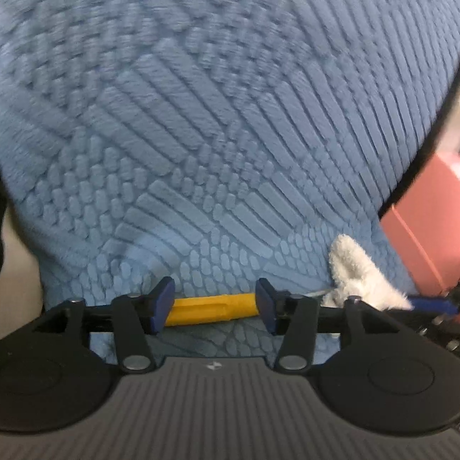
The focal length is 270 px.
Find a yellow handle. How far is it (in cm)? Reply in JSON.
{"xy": [195, 310], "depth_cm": 16.7}
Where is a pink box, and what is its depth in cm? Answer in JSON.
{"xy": [442, 229], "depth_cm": 20.9}
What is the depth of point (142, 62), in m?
0.108
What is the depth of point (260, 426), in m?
0.040
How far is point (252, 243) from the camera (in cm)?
21.3
